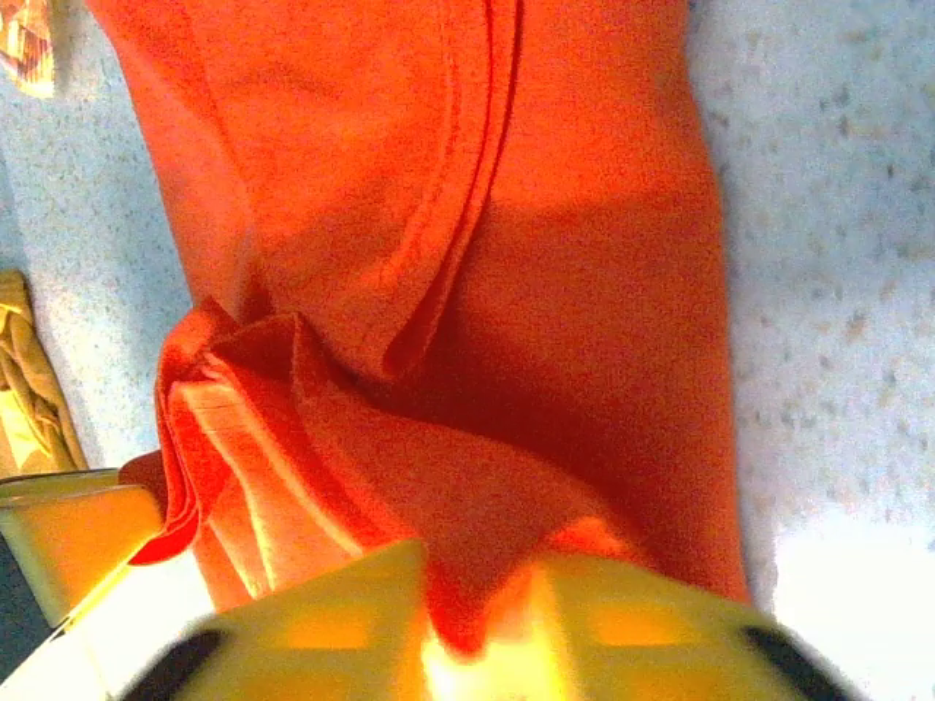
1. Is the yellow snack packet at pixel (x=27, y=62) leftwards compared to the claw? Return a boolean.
True
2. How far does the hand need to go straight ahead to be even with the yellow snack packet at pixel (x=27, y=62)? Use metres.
~0.220 metres
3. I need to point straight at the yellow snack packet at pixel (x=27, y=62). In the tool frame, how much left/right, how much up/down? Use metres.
Left 0.203 metres, then up 0.078 metres
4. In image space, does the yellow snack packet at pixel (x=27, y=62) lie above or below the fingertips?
Above
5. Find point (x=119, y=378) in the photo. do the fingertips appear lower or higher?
Lower
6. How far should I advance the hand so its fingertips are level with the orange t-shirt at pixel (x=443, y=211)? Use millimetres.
~76 millimetres
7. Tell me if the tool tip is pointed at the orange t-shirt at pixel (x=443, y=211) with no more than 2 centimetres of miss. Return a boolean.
False
